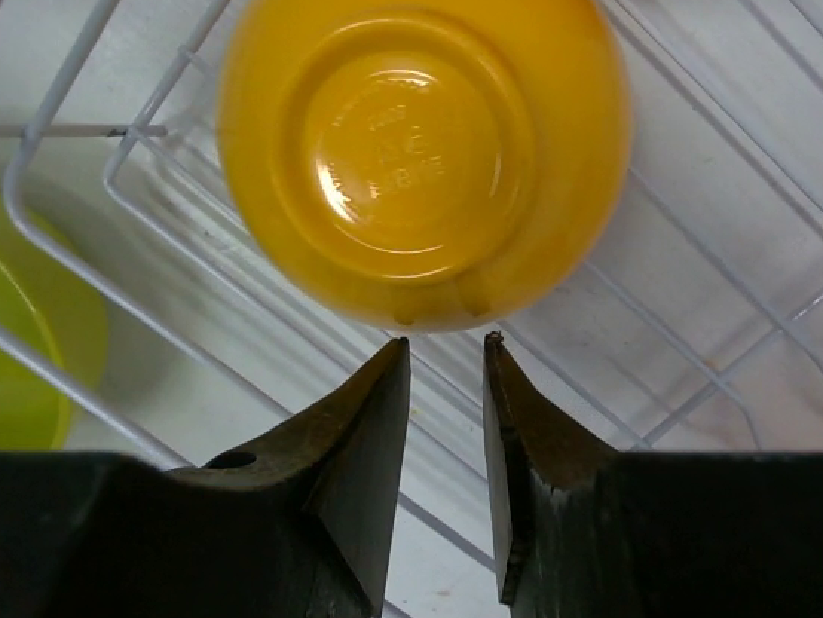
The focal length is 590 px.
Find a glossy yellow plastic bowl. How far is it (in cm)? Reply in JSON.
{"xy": [425, 113], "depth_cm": 11.5}
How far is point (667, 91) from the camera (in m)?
0.18
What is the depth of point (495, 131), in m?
0.11
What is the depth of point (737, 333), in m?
0.21
